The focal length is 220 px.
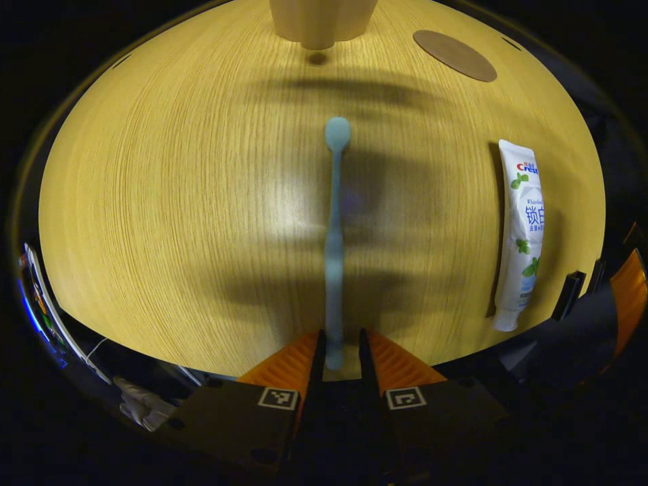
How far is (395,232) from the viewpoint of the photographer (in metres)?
0.119

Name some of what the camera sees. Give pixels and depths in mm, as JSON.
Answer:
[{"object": "slim light-blue toothbrush", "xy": [335, 236], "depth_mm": 114}]

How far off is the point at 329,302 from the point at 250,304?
1.98 inches

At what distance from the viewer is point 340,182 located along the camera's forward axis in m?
0.111

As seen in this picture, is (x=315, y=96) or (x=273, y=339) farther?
(x=273, y=339)

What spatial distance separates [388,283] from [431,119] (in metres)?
0.123

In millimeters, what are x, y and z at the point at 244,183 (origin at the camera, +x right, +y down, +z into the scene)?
(-45, -37, 110)

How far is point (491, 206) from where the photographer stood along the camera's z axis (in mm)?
117

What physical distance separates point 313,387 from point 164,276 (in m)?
0.127

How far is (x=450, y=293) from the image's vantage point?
0.434 ft

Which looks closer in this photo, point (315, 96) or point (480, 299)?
point (315, 96)

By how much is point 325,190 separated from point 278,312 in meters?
0.088

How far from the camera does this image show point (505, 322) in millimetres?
116

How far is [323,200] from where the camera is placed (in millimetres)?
113

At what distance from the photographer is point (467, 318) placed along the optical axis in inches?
5.58

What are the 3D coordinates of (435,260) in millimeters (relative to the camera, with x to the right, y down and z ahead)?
(71, 12, 125)

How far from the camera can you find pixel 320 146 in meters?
0.106
